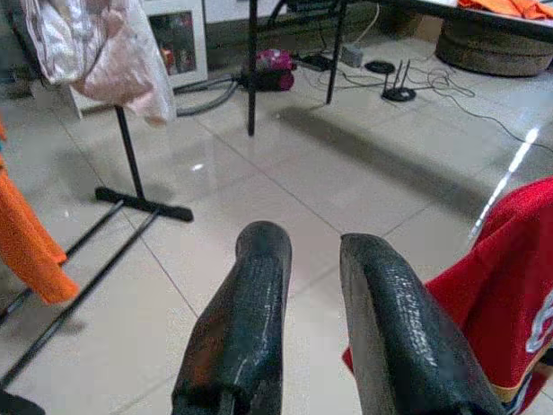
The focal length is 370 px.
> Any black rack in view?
Yes.
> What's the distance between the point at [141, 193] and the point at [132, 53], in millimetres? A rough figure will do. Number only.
468
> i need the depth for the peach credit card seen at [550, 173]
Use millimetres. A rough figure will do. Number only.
Not in frame.
